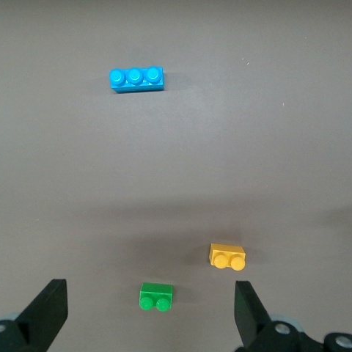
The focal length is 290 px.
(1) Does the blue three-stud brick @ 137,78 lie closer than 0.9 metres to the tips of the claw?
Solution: yes
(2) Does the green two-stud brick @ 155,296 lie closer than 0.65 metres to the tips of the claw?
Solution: yes
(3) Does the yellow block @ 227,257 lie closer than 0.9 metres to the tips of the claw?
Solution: yes
